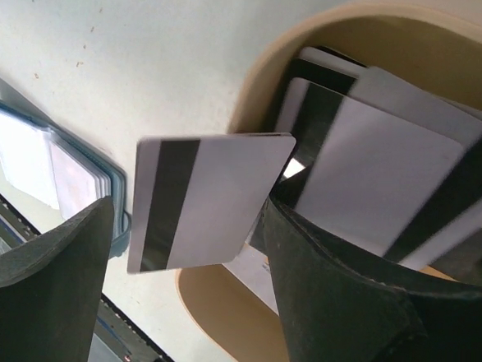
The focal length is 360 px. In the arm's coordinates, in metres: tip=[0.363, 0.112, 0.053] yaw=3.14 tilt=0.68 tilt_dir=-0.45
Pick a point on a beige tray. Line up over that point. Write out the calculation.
Beige tray: at (468, 69)
Going straight down, the gripper lands at: (188, 204)
Error right in the picture ≈ 0.074 m
Error up in the picture ≈ 0.064 m
Picture right, in the arm's axes = (cos(yaw), sin(yaw)) = (cos(3.14), sin(3.14)) = (-1.000, 0.002)
Picture up, in the arm's axes = (-sin(yaw), cos(yaw)) = (-0.002, -1.000)
Move = error right * picture right + error up * picture up = 0.074 * (-1.000, 0.002) + 0.064 * (-0.002, -1.000) = (-0.074, -0.064) m
Goal = tip + move = (0.363, 0.112) + (-0.074, -0.064) = (0.289, 0.048) m
Distance to move = sqrt((-0.074)^2 + (-0.064)^2) = 0.098 m
Lined up already (within 0.02 m)? 0.098 >= 0.02, so no
